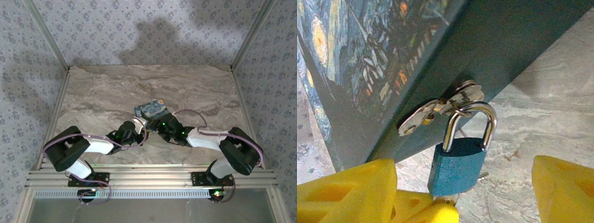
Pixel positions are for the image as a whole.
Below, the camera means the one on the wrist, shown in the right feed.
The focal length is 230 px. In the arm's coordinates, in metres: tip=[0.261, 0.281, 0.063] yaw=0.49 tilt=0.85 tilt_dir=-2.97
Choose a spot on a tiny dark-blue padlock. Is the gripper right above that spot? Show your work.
Tiny dark-blue padlock: pixel (457, 164)
Going straight down, the gripper lands at: (480, 160)
Error right in the image ≈ -0.006 m
Error up in the image ≈ -0.001 m
Image right, in the arm's axes = (cos(yaw), sin(yaw)) = (cos(0.49), sin(0.49)) = (0.882, 0.471)
Image up, in the arm's axes = (-sin(yaw), cos(yaw)) = (-0.471, 0.882)
Move = error right × image right + error up × image up = -0.006 × (0.882, 0.471) + (-0.001) × (-0.471, 0.882) = (-0.005, -0.004) m
Target = tip + move = (0.261, 0.281) + (-0.005, -0.004) = (0.256, 0.277) m
Distance to move = √((-0.005)² + (-0.004)²) = 0.006 m
Lined up (within 0.02 m)? 0.006 < 0.02, so yes
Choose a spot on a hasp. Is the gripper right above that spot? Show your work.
Hasp: pixel (443, 106)
Going straight down, the gripper lands at: (480, 160)
Error right in the image ≈ -0.005 m
Error up in the image ≈ 0.027 m
Image right, in the arm's axes = (cos(yaw), sin(yaw)) = (cos(0.49), sin(0.49)) = (0.882, 0.471)
Image up, in the arm's axes = (-sin(yaw), cos(yaw)) = (-0.471, 0.882)
Move = error right × image right + error up × image up = -0.005 × (0.882, 0.471) + 0.027 × (-0.471, 0.882) = (-0.017, 0.021) m
Target = tip + move = (0.261, 0.281) + (-0.017, 0.021) = (0.244, 0.302) m
Distance to move = √((-0.017)² + 0.021²) = 0.027 m
Lined up (within 0.02 m)? 0.027 ≥ 0.02, so no
